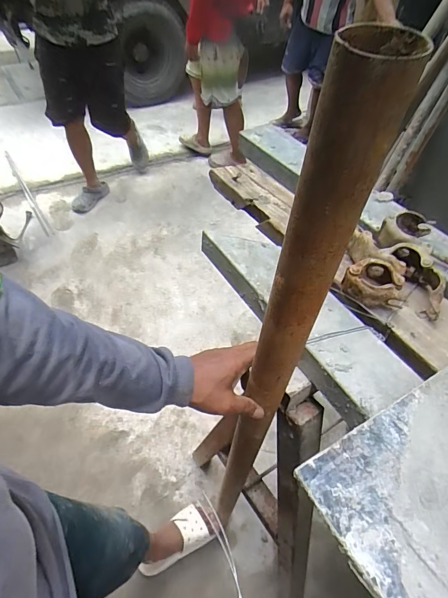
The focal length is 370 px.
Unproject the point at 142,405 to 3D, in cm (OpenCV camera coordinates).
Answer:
(-9.2, 12.0, 42.5)

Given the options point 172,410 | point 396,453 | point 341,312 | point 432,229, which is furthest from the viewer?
point 172,410

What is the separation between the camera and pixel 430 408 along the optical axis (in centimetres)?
43.2

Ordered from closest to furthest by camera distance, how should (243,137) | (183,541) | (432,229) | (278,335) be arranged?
(278,335) < (432,229) < (243,137) < (183,541)

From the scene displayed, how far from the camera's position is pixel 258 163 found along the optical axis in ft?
2.893

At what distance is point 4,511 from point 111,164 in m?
2.404

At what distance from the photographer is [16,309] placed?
0.343 meters

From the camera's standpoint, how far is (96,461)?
1.251 m

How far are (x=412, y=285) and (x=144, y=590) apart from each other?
1.056 metres

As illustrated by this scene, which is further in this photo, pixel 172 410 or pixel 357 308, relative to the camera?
pixel 172 410

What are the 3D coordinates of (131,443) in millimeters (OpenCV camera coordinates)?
(-318, 497, 1285)

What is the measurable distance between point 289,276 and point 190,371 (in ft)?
0.650

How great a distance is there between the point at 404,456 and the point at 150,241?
168.3 centimetres

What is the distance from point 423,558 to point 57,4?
1786 mm

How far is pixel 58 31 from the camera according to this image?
1.430 m

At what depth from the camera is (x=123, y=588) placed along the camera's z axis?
1.018m

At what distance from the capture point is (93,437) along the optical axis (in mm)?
1293

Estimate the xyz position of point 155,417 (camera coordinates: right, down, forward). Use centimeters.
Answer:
(-24.5, 42.4, 133.7)

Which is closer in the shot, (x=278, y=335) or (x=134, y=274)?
(x=278, y=335)

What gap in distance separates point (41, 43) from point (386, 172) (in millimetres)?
1635

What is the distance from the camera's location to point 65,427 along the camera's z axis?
130.2 cm

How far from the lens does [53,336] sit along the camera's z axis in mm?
357

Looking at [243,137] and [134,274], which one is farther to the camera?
[134,274]
